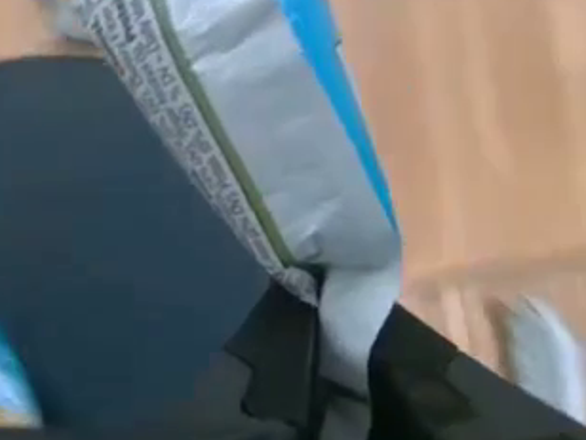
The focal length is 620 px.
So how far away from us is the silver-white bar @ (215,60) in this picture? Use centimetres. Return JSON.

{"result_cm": 7.8}

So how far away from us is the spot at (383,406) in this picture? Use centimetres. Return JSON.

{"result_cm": 7.3}

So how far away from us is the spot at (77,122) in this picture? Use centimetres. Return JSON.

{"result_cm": 39.6}

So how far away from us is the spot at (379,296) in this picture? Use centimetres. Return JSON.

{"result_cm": 8.6}

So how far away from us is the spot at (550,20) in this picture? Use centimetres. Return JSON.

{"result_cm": 42.7}

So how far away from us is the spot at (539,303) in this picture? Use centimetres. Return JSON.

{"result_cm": 39.6}

